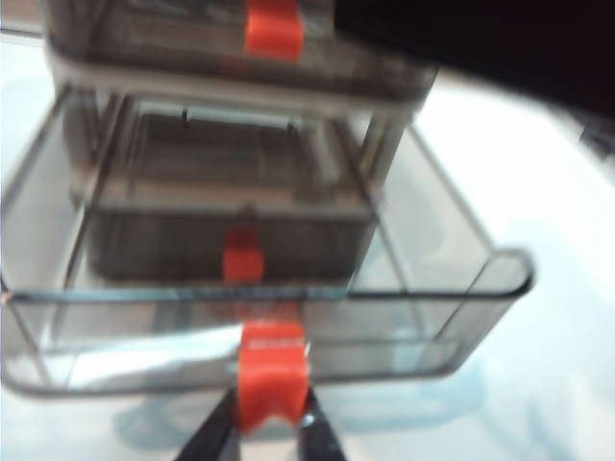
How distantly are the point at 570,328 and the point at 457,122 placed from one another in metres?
0.26

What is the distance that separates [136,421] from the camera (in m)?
0.16

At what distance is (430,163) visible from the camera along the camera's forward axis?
1.167 feet

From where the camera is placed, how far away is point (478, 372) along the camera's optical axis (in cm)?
20.4

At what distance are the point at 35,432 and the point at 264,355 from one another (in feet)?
0.36

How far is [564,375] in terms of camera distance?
21.2cm

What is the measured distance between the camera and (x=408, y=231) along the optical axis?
277 mm

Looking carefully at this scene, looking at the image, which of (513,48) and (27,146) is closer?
(513,48)

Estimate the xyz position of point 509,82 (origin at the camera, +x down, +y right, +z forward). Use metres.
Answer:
(-0.035, 0.046, 0.103)

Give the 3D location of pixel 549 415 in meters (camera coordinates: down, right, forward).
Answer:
(0.081, 0.103, 0.193)

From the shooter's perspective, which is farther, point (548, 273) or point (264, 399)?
point (548, 273)

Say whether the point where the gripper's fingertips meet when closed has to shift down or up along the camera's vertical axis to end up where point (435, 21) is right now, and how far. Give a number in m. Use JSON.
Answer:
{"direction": "up", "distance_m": 0.091}

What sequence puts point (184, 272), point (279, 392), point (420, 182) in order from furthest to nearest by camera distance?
1. point (420, 182)
2. point (184, 272)
3. point (279, 392)

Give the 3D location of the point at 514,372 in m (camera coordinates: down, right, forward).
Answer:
(0.067, 0.094, 0.208)

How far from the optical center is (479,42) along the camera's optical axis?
0.10m

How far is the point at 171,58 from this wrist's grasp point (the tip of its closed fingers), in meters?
0.10

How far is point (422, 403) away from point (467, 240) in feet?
0.43

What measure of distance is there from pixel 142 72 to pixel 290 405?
0.10 m

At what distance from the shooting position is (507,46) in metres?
0.10

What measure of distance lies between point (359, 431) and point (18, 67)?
0.37 metres

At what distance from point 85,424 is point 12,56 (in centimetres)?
33.7

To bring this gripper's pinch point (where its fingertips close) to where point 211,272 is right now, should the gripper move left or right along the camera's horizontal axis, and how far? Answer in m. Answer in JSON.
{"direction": "left", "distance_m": 0.036}

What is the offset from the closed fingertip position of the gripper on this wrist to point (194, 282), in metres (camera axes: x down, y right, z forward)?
(-0.016, -0.043, 0.095)

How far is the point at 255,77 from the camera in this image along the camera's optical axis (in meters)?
0.13

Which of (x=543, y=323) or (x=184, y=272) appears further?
(x=543, y=323)

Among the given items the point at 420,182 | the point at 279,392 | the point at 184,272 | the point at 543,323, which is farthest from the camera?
the point at 420,182

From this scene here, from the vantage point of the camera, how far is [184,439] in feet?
0.51
